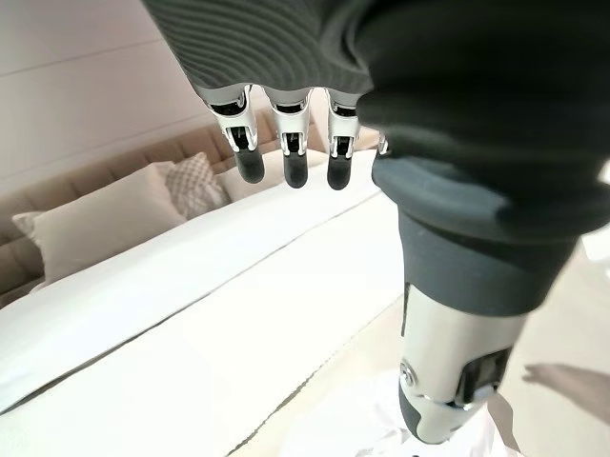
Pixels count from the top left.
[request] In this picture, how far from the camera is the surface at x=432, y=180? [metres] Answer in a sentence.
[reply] The surface at x=432, y=180 is at a depth of 0.062 m.
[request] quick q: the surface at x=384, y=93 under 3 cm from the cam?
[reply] no
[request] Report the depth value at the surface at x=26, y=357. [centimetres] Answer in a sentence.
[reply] The distance from the camera to the surface at x=26, y=357 is 67.5 cm.
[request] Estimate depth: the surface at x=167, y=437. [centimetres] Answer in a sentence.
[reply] The surface at x=167, y=437 has a depth from the camera of 42.1 cm.
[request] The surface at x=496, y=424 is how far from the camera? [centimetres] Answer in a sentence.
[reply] The surface at x=496, y=424 is at a depth of 32.6 cm.
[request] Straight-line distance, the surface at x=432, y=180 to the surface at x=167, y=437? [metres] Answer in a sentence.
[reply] The surface at x=167, y=437 lies at a distance from the surface at x=432, y=180 of about 0.511 m.
